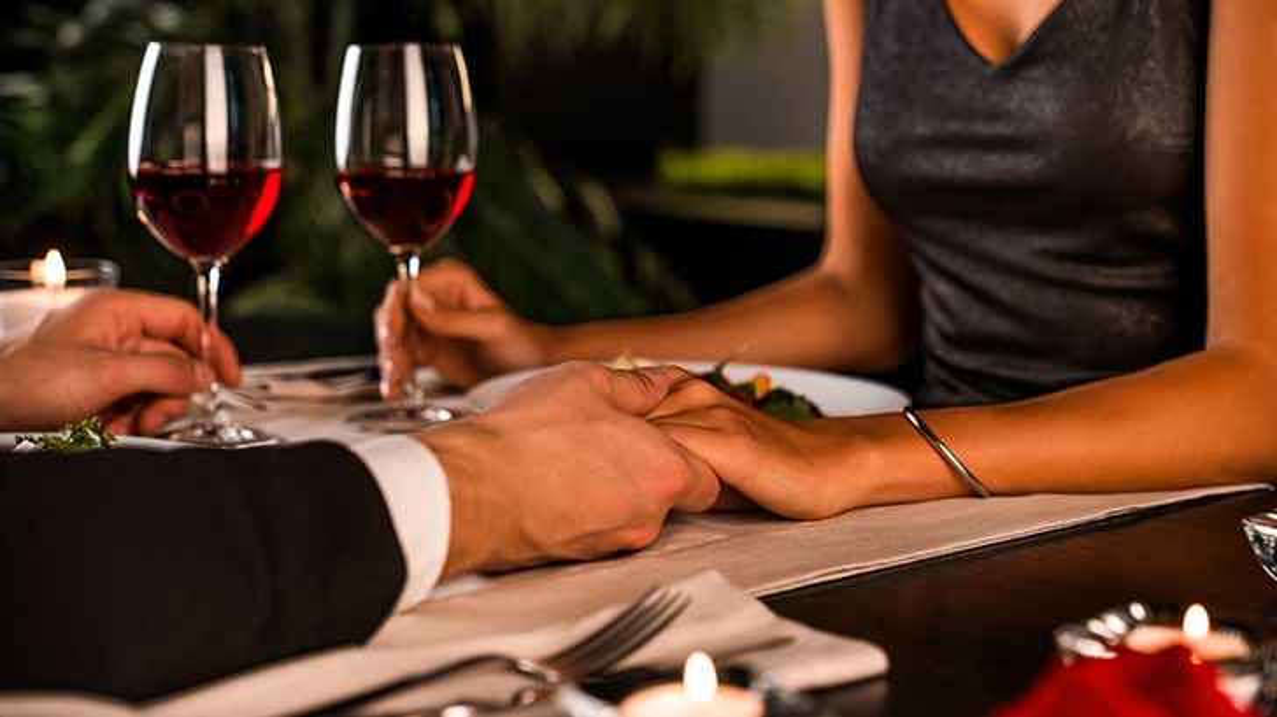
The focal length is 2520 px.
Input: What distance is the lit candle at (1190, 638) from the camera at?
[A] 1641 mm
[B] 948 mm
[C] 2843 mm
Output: B
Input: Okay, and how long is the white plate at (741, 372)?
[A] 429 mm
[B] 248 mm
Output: B
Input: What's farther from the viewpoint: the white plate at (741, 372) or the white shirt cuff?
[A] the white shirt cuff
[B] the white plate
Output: B
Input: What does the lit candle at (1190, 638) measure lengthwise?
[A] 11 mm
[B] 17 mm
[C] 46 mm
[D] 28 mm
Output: C
